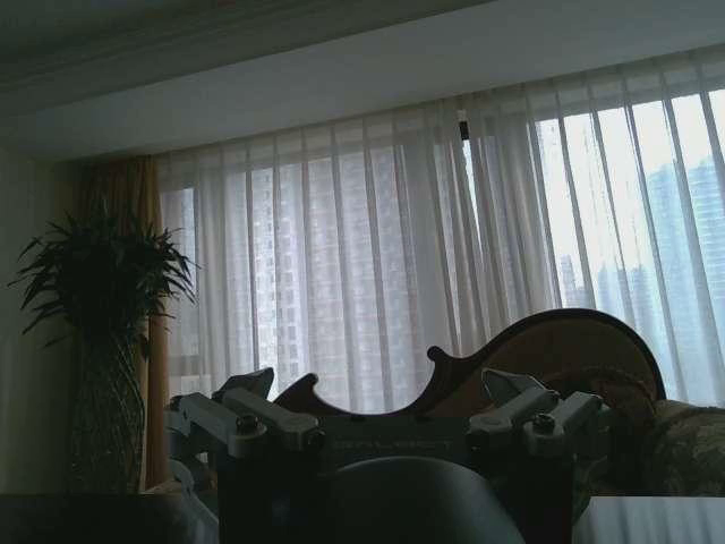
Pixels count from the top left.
**Depth reading at the surface at 193,50, in meters? Reply in plain English.**
It's 1.94 m away.

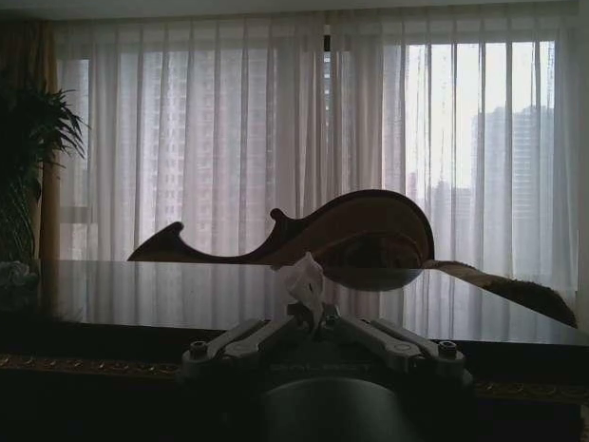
**Depth reading at the surface at 314,48, in meters? Reply in plain English.**
It's 2.56 m away.

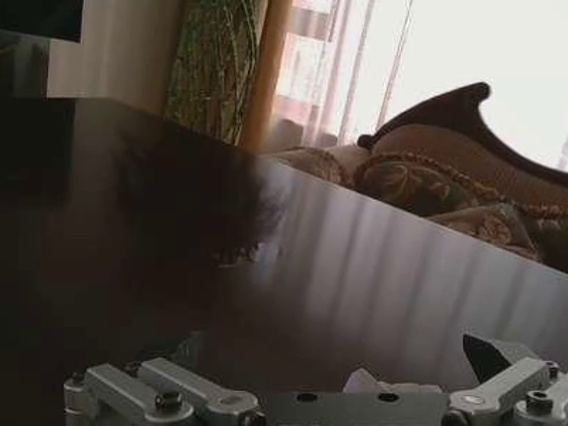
**Depth reading at the surface at 385,60, in meters? Reply in plain English.**
It's 2.42 m away.

